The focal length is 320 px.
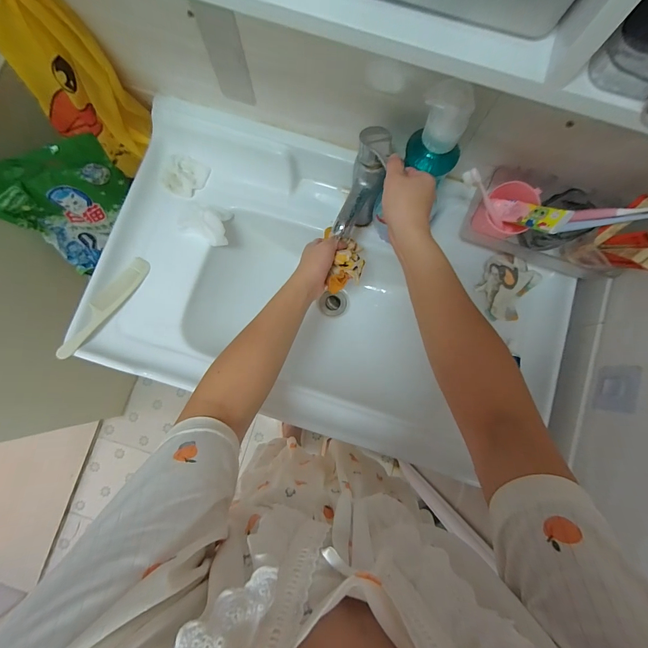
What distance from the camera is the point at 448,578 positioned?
0.820ft

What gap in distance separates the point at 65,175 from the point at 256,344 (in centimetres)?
59.3

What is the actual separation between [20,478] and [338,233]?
5.977 ft

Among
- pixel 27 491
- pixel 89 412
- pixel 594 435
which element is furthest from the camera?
pixel 27 491

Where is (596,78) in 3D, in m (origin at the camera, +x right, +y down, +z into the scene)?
(0.214, -0.193, 0.253)

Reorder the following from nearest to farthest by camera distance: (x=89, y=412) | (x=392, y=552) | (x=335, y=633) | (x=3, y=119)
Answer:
(x=335, y=633) → (x=392, y=552) → (x=3, y=119) → (x=89, y=412)

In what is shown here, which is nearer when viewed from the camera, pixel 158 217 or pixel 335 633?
pixel 335 633

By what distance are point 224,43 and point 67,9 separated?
0.23m

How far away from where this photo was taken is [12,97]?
24.06 inches

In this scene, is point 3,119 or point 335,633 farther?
point 3,119

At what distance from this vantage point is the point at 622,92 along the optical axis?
25.2cm

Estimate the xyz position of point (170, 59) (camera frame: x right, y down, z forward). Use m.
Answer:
(-0.242, -0.417, 0.508)

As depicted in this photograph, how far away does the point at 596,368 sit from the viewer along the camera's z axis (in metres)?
0.51

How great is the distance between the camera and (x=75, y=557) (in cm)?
20.3

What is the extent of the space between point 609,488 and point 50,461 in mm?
1983

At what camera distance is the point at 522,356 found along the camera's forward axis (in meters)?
0.56

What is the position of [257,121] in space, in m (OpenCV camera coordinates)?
(-0.116, -0.354, 0.562)

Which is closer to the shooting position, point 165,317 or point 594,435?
point 594,435

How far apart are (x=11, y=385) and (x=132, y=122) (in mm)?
829

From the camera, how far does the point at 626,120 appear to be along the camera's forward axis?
0.26 m

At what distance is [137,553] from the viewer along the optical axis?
0.20m

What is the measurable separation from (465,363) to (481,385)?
27mm

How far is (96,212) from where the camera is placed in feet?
2.35
